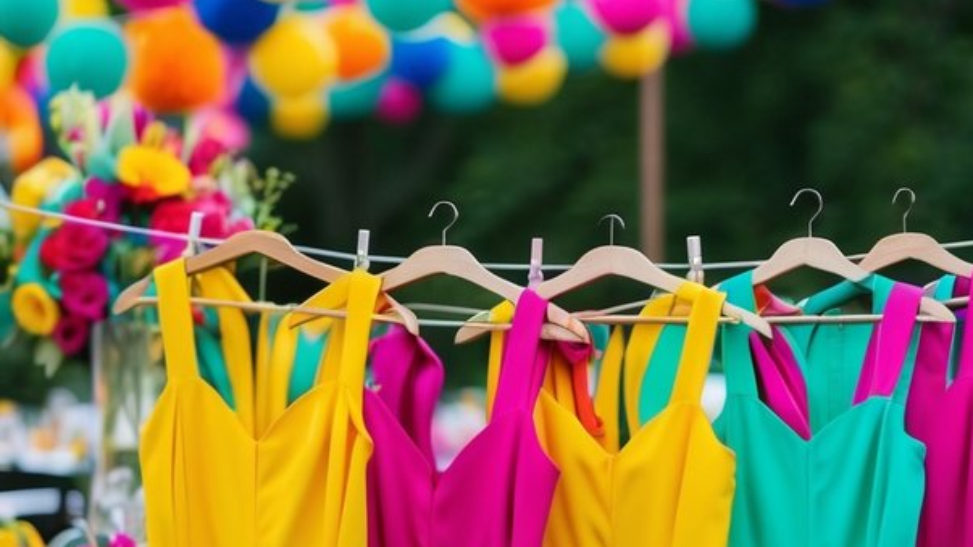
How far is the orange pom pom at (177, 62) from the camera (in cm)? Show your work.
Edge pixels: (177, 8), (177, 116)
True size ≈ 28.3 cm
Size in the image = 116 - 8 = 108 px
Focal length ≈ 2050 px
Depth = focal length · true size / size in the image = 2050 · 28.3 / 108 = 537.2 cm
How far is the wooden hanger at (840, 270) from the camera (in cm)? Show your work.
Edge pixels: (752, 279), (949, 313)
True size ≈ 24.1 cm
Size in the image = √((949 - 752)² + (313 - 279)²) = 200 px
Depth = focal length · true size / size in the image = 2050 · 24.1 / 200 = 247.0 cm
